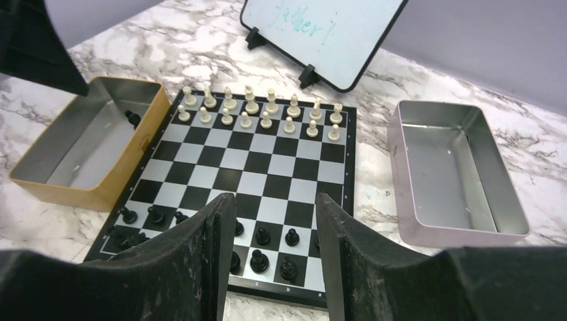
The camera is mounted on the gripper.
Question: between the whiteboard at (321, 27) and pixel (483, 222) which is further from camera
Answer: The whiteboard at (321, 27).

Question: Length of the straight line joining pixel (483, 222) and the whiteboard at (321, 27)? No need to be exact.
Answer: 36 cm.

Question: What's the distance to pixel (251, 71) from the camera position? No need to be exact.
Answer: 52 cm.

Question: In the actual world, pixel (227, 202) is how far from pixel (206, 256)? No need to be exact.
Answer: 3 cm.

